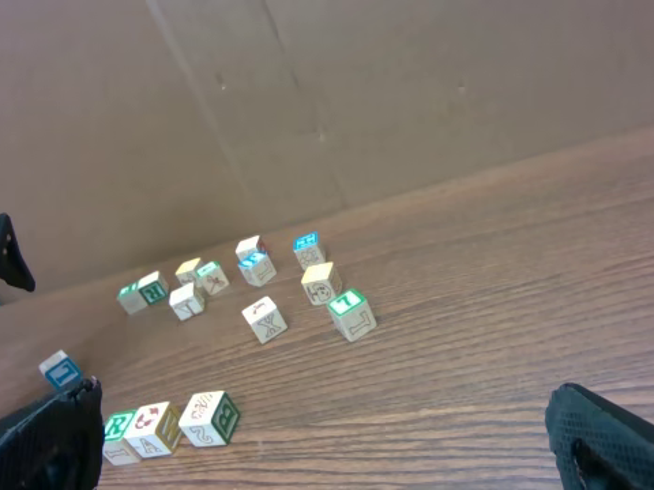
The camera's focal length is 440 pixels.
* **the pale football-picture cube at pixel (210, 415) width, estimated (centimetres):** 4
* **the pale football-picture cube at pixel (210, 415) depth value (centimetres):** 33
